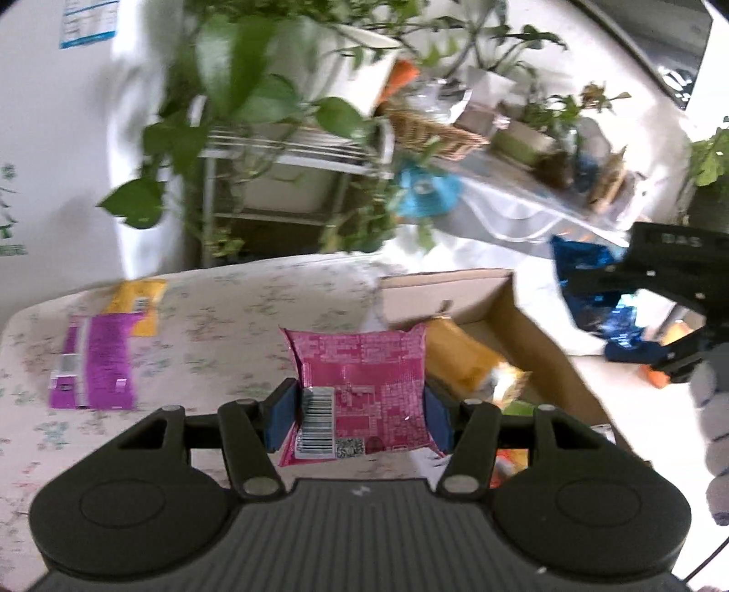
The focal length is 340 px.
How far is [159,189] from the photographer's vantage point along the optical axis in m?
0.239

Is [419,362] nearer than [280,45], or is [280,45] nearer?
[419,362]

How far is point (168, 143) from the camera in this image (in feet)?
0.923

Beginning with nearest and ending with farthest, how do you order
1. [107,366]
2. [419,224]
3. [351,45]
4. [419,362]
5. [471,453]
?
1. [471,453]
2. [419,362]
3. [107,366]
4. [351,45]
5. [419,224]

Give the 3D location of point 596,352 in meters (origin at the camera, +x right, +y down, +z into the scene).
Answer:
(0.770, 0.180, 0.925)

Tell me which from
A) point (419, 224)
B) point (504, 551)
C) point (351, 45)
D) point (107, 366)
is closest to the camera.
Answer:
point (504, 551)

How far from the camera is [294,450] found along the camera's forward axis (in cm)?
12.2

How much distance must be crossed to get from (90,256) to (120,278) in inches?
1.87

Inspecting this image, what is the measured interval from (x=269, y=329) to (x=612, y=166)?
0.844m

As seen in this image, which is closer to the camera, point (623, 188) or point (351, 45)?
point (351, 45)

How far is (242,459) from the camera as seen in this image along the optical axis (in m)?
0.066

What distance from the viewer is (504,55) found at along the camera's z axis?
1.803ft

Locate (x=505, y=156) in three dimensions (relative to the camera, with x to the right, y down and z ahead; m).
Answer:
(0.342, -0.342, 0.725)

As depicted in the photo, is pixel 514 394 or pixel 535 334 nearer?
pixel 514 394

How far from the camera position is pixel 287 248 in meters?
0.828

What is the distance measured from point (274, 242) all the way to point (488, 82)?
2.069 feet

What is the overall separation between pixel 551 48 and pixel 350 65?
71.7 centimetres

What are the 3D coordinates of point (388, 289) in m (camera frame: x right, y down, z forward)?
(0.022, -0.006, 0.305)

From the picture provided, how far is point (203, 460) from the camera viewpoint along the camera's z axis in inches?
8.53

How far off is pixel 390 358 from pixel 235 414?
0.234ft

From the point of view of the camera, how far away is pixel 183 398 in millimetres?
253

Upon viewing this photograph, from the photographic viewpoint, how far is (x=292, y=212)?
63.8 cm

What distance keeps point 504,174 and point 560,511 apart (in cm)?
67.3
